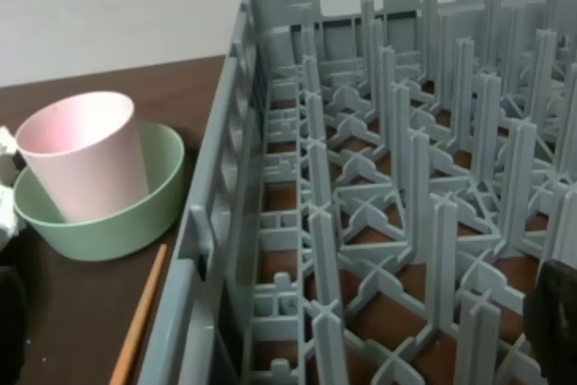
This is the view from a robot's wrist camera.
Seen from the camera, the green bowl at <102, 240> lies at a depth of thirty-two centimetres.
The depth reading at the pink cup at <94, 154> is thirty centimetres.
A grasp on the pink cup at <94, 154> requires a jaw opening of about six centimetres.
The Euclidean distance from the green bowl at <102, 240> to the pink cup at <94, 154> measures six centimetres.
